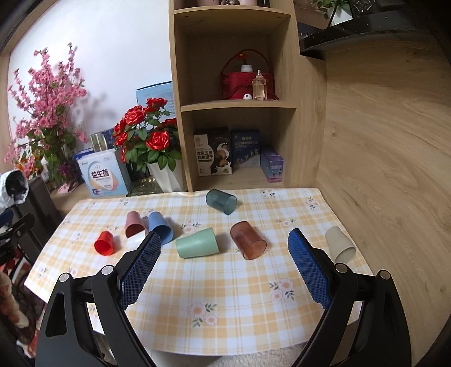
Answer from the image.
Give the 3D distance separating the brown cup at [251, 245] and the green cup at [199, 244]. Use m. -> Just about 0.134 meters.
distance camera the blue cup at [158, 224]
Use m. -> It's about 0.472 meters away.
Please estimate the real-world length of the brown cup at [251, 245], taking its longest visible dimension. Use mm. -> About 110 millimeters.
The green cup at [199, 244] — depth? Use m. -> Depth: 0.430 meters.
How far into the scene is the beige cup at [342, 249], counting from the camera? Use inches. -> The depth is 13.8 inches.
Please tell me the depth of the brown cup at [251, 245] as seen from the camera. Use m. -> Around 0.435 meters.
